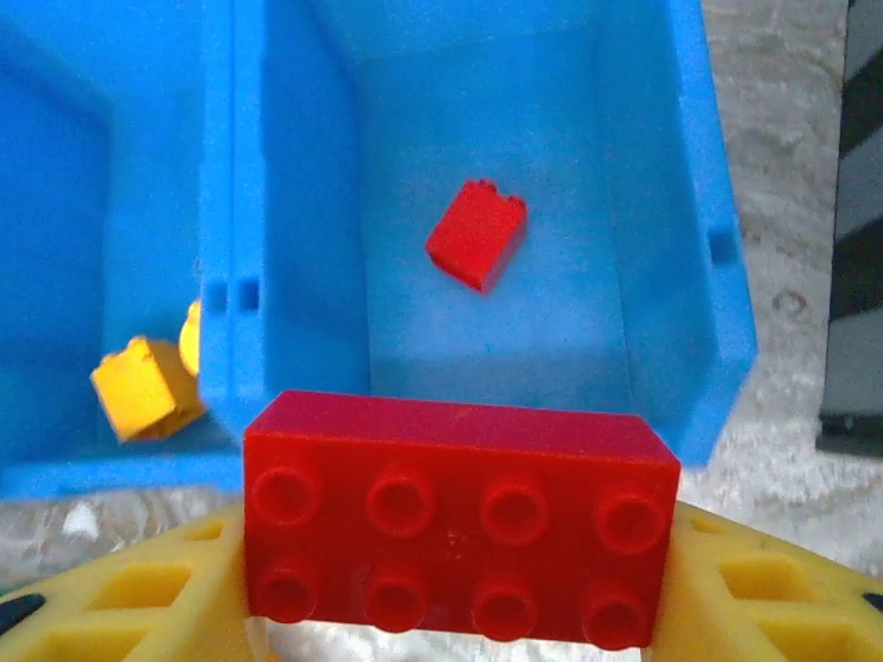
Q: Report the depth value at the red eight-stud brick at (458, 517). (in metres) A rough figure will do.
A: About 0.07 metres from the camera.
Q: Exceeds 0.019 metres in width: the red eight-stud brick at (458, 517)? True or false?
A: true
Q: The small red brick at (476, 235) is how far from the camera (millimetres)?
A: It's about 241 millimetres away.
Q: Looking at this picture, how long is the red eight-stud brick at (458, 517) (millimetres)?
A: 58 millimetres or so.
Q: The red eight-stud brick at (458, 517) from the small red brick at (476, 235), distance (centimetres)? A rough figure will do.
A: roughly 18 centimetres
